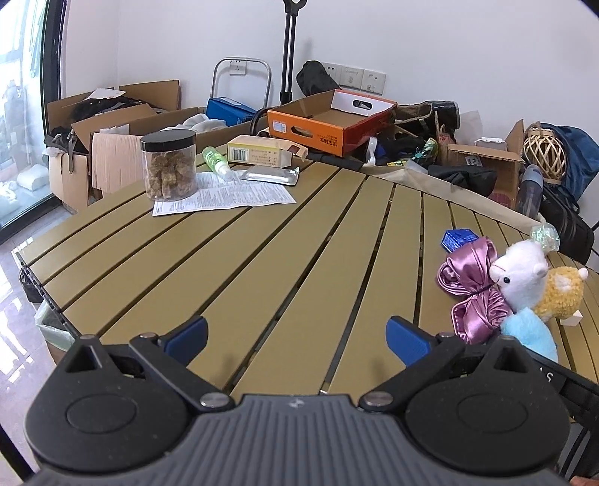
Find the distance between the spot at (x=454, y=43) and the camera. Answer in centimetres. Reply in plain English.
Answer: The spot at (x=454, y=43) appears at a camera distance of 70.5 centimetres.
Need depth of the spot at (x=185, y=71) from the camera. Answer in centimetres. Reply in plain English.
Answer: The spot at (x=185, y=71) has a depth from the camera of 113.0 centimetres.
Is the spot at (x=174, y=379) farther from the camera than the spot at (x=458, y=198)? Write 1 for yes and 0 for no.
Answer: 0
